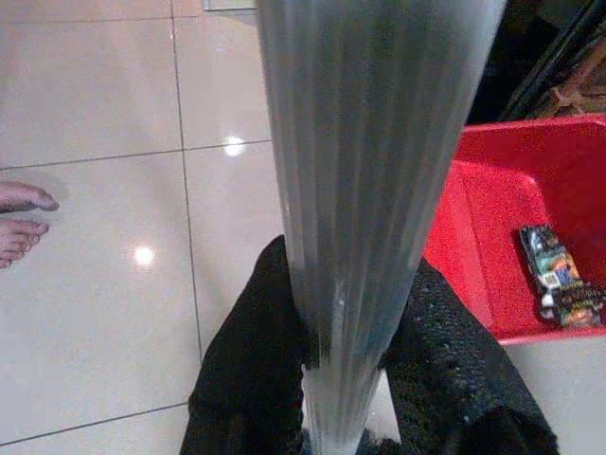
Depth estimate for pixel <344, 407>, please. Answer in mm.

96 millimetres from the camera.

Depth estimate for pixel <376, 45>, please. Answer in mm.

46 millimetres from the camera.

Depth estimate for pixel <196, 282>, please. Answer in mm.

773 millimetres from the camera.

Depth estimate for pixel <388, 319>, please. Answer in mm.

66 millimetres from the camera.

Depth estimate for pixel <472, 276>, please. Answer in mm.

582 millimetres from the camera.

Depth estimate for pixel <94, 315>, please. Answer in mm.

722 millimetres from the camera.

